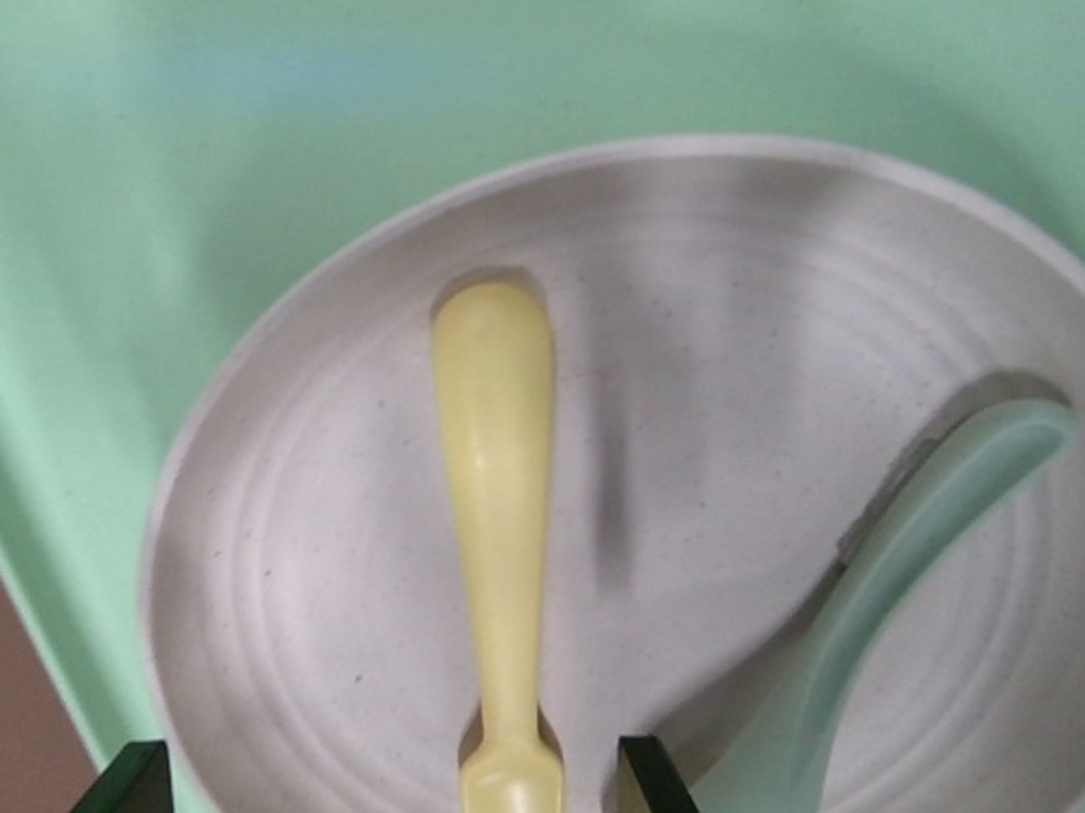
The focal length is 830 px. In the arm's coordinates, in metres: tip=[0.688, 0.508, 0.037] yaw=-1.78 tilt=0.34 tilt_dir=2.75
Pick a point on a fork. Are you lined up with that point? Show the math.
Fork: at (491, 343)
Where the gripper would land: (408, 664)
Offset right in the picture ≈ 0.018 m
Offset up in the picture ≈ 0.079 m
Picture right, in the arm's axes = (cos(yaw), sin(yaw)) = (cos(-1.78), sin(-1.78)) = (-0.208, -0.978)
Picture up, in the arm's axes = (-sin(yaw), cos(yaw)) = (0.978, -0.208)
Move = offset right × picture right + offset up × picture up = 0.018 × (-0.208, -0.978) + 0.079 × (0.978, -0.208) = (0.074, -0.034) m
New position = tip + move = (0.688, 0.508) + (0.074, -0.034) = (0.762, 0.474) m
Distance to move = √(0.074² + (-0.034)²) = 0.081 m
Lined up (within 0.02 m)? 0.081 ≥ 0.02, so no
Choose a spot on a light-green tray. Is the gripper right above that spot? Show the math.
Light-green tray: at (75, 152)
Where the gripper would land: (408, 664)
Offset right in the picture ≈ -0.057 m
Offset up in the picture ≈ 0.111 m
Picture right, in the arm's axes = (cos(yaw), sin(yaw)) = (cos(-1.78), sin(-1.78)) = (-0.208, -0.978)
Picture up, in the arm's axes = (-sin(yaw), cos(yaw)) = (0.978, -0.208)
Move = offset right × picture right + offset up × picture up = -0.057 × (-0.208, -0.978) + 0.111 × (0.978, -0.208) = (0.120, 0.033) m
New position = tip + move = (0.688, 0.508) + (0.120, 0.033) = (0.808, 0.541) m
Distance to move = √(0.120² + 0.033²) = 0.124 m
Lined up (within 0.02 m)? 0.124 ≥ 0.02, so no
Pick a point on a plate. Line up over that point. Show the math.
Plate: at (775, 307)
Where the gripper would land: (408, 664)
Offset right in the picture ≈ 0.072 m
Offset up in the picture ≈ 0.082 m
Picture right, in the arm's axes = (cos(yaw), sin(yaw)) = (cos(-1.78), sin(-1.78)) = (-0.208, -0.978)
Picture up, in the arm's axes = (-sin(yaw), cos(yaw)) = (0.978, -0.208)
Move = offset right × picture right + offset up × picture up = 0.072 × (-0.208, -0.978) + 0.082 × (0.978, -0.208) = (0.065, -0.087) m
New position = tip + move = (0.688, 0.508) + (0.065, -0.087) = (0.753, 0.421) m
Distance to move = √(0.065² + (-0.087)²) = 0.109 m
Already lined up (within 0.02 m)? 0.109 ≥ 0.02, so no
